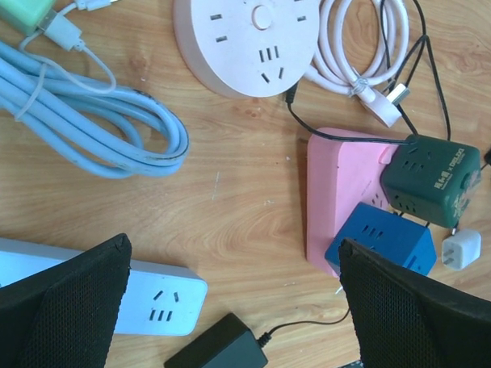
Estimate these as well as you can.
Prompt: Panning a tight window horizontally from the black adapter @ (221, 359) toward the plug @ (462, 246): is that a pan to the left or right?
Response: right

Prompt: In a nearest-first ordering of the plug and the black adapter by distance from the camera, would placing the black adapter first be correct or wrong?
Response: correct

Prompt: If you removed whichever of the plug or the black adapter is further left in the image, which would remain?
Response: the plug

